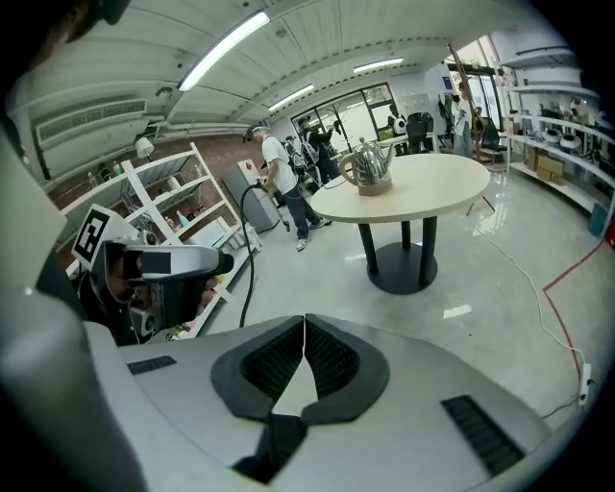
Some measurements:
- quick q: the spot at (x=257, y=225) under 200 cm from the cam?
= no
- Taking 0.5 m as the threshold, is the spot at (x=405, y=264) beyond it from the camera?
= yes
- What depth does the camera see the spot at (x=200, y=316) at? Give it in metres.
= 1.307
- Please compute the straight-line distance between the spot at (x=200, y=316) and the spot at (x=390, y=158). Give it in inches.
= 82.0
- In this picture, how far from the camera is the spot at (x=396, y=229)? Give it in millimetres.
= 1467
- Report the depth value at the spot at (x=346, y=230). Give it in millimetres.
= 1864
